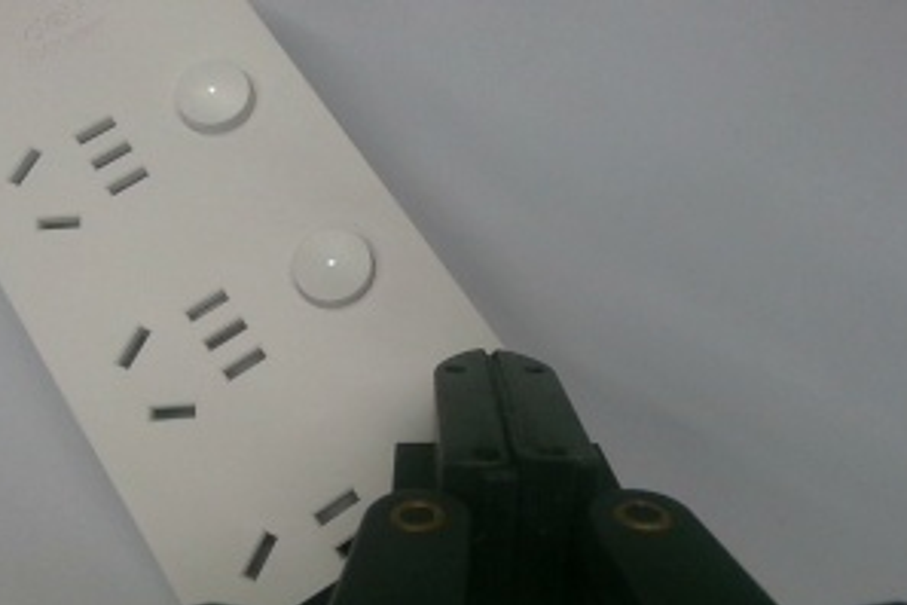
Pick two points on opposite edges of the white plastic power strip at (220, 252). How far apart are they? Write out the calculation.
Actual size ≈ 6.6 cm
Endpoints: (43, 354), (367, 169)
Size in the image = sqrt((367 - 43)^2 + (354 - 169)^2) = 373 px
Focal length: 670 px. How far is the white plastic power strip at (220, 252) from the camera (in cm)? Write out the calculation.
Depth = focal length * actual size / size in the image = 670 * 6.6 / 373 = 11.9 cm
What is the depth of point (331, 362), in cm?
11.4
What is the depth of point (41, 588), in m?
0.13
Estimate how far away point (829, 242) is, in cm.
15.7
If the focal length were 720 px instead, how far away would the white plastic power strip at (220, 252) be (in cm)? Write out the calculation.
Depth = focal length * actual size / size in the image = 720 * 6.6 / 373 = 12.7 cm
